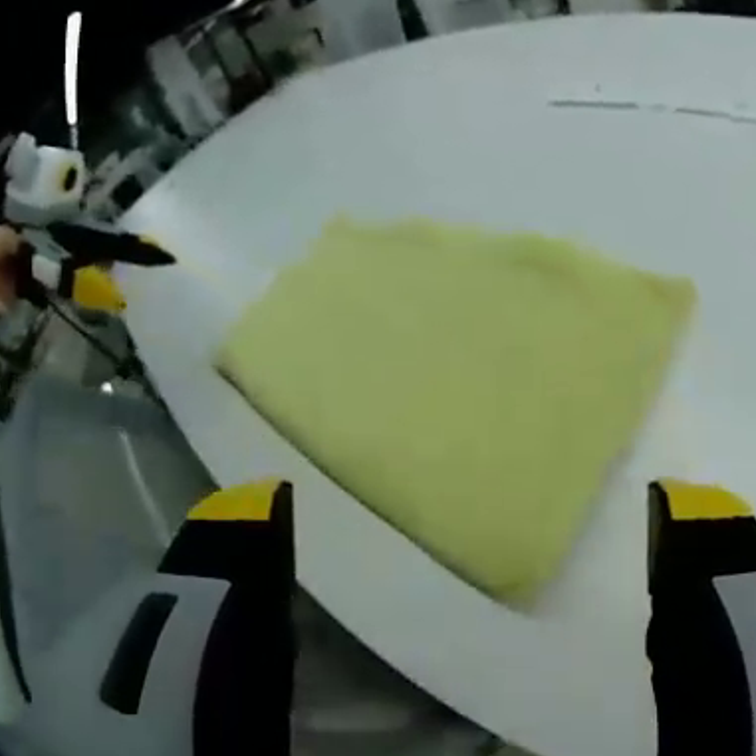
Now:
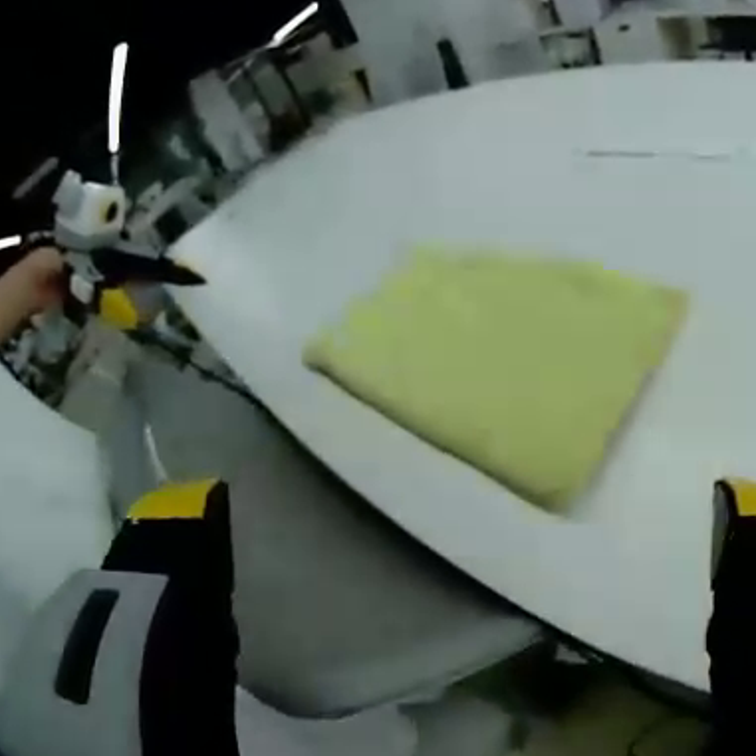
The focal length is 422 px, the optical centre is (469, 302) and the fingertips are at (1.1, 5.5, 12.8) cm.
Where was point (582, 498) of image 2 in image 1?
[552, 587]
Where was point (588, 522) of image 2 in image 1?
[559, 621]
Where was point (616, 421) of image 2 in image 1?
[600, 478]
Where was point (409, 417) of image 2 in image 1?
[325, 454]
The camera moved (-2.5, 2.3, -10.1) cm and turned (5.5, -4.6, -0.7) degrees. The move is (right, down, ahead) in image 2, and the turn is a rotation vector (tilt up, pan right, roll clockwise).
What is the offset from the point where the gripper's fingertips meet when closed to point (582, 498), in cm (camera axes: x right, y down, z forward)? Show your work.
Match in image 1: (552, 587)
Lens distortion: too large to triangulate
Depth ≈ 25.0 cm
Right of the camera ≈ 7.5 cm
Down from the camera ≈ 12.9 cm
From the fingertips = (right, down, depth) − fingertips = (7.5, 12.9, 25.0) − (1.1, 5.5, 12.8) = (6.4, 7.4, 12.2) cm
If I closed now, would that point be between the fingertips? no
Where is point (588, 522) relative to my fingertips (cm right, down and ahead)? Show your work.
Match in image 1: (559, 621)
Lens distortion: too large to triangulate
Depth ≈ 23.6 cm
Right of the camera ≈ 7.6 cm
Down from the camera ≈ 14.1 cm
From the fingertips = (right, down, depth) − fingertips = (7.6, 14.1, 23.6) − (1.1, 5.5, 12.8) = (6.5, 8.6, 10.8) cm
If I closed now, would that point be between the fingertips? no
